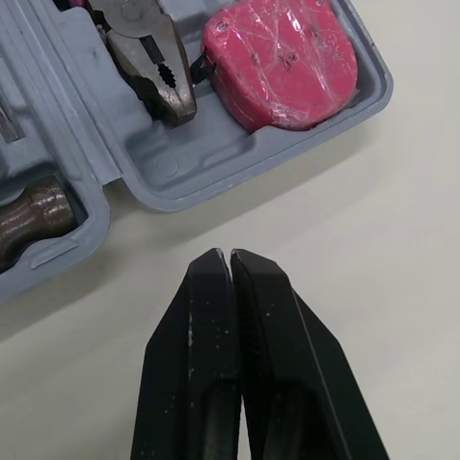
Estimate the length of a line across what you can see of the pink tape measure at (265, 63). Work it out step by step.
Actual size ≈ 5.9 cm
Endpoints: (212, 64), (356, 62)
Size in pixels = √((356 − 212)² + (64 − 62)²) = 144 px
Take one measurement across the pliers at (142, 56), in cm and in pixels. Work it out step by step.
Actual size ≈ 2.7 cm
Endpoints: (118, 68), (180, 39)
Size in pixels = √((180 − 118)² + (68 − 39)²) = 68 px
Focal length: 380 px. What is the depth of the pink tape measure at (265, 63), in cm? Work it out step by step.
Depth = focal length × actual size / size in pixels = 380 × 5.9 / 144 = 15.6 cm
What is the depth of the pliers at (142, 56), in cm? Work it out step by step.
Depth = focal length × actual size / size in pixels = 380 × 2.7 / 68 = 15.1 cm
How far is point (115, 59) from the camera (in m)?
0.139
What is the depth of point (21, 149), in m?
0.127
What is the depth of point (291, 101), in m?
0.144
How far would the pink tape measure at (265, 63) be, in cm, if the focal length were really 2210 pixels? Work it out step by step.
Depth = focal length × actual size / size in pixels = 2210 × 5.9 / 144 = 90.5 cm
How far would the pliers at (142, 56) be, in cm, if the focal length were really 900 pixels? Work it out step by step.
Depth = focal length × actual size / size in pixels = 900 × 2.7 / 68 = 35.7 cm
